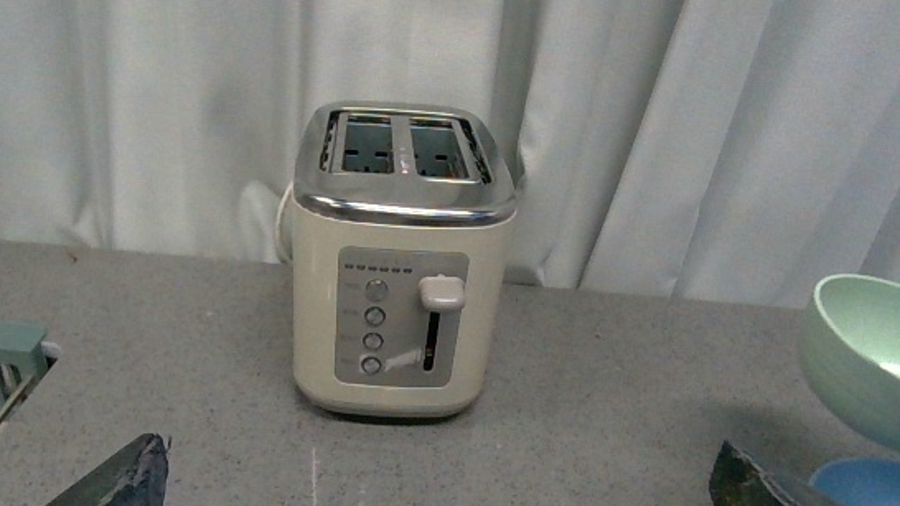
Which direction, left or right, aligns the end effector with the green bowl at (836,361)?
From what I can see, right.

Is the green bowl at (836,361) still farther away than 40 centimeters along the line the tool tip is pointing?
no

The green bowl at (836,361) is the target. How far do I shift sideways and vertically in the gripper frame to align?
Move the gripper 25.8 centimeters to the right and 13.3 centimeters down.

